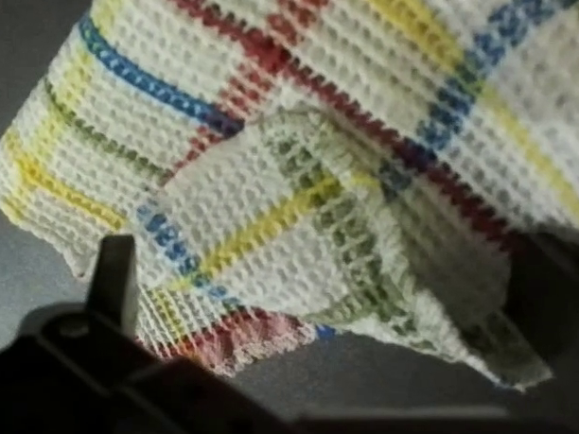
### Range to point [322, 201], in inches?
Its depth is about 7.1 in.

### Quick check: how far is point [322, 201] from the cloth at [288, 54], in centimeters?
Estimated: 3.8 cm.

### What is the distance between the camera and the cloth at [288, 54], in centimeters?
Depth: 16.6 cm.

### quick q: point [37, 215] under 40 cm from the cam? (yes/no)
yes

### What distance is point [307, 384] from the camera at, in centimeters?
Around 22.6 cm.

